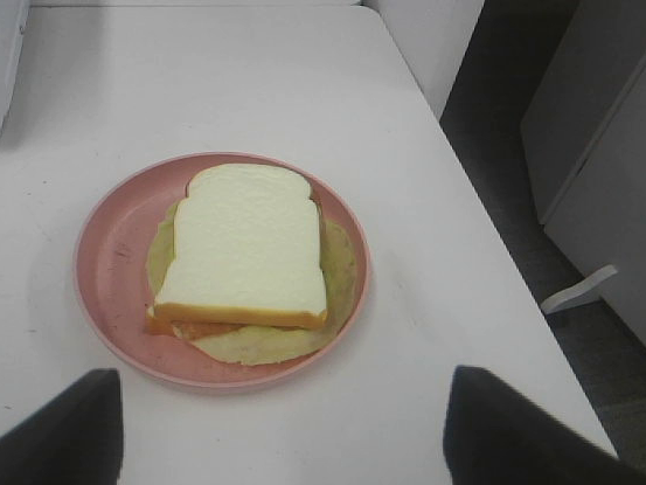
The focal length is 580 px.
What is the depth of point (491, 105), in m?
1.862
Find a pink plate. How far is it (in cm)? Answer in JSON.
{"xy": [117, 233], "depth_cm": 43.7}
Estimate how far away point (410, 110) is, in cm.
59.0
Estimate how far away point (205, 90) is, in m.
0.580
